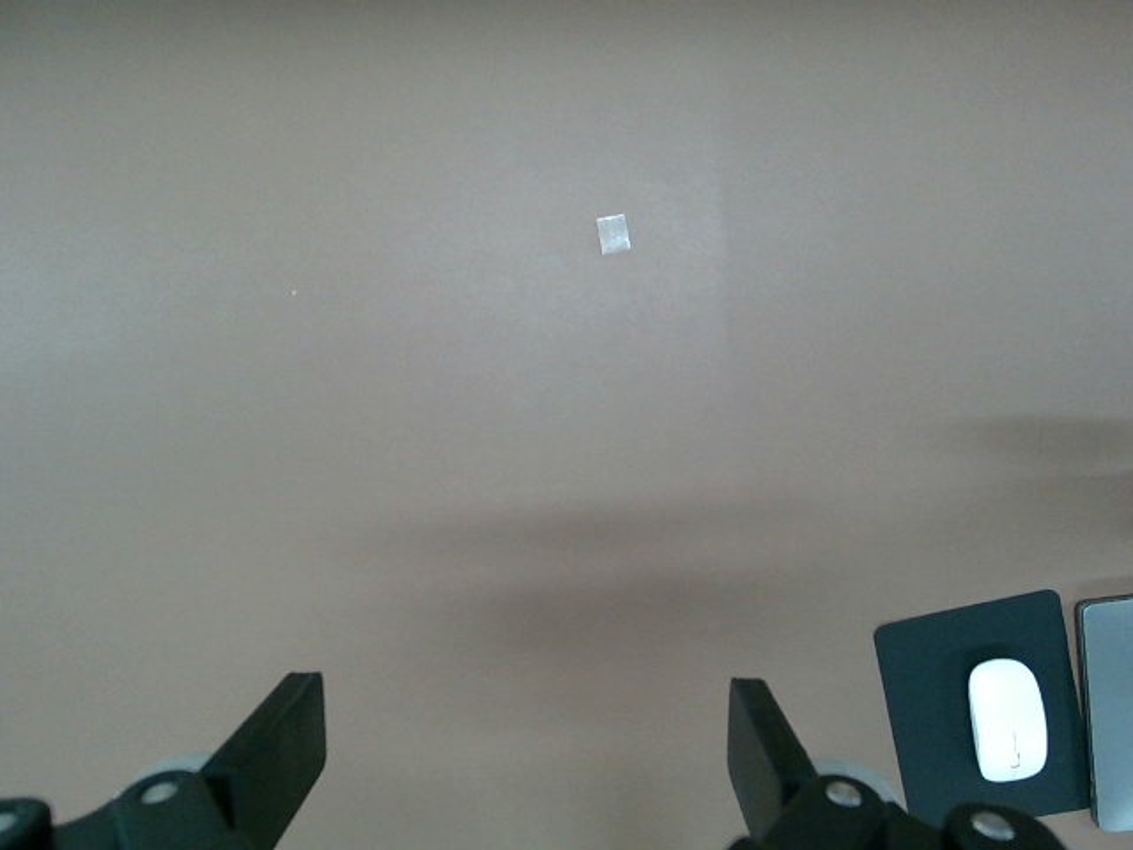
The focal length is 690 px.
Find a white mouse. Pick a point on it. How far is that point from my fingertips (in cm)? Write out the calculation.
Where the fingertips would meet: pixel (529, 692), depth: about 16.4 cm
White mouse: pixel (1006, 721), depth: about 58.2 cm
Ahead = object depth - fingertip depth = 58.2 - 16.4 = 41.8 cm
Right of the fingertips: about 38.2 cm
Down from the fingertips: about 18.5 cm
Distance = sqrt(ahead^2 + right^2 + down^2) = sqrt(41.8^2 + 38.2^2 + 18.5^2) = 59.6 cm
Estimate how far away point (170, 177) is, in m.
0.584
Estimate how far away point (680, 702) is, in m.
0.615
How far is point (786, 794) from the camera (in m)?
0.112
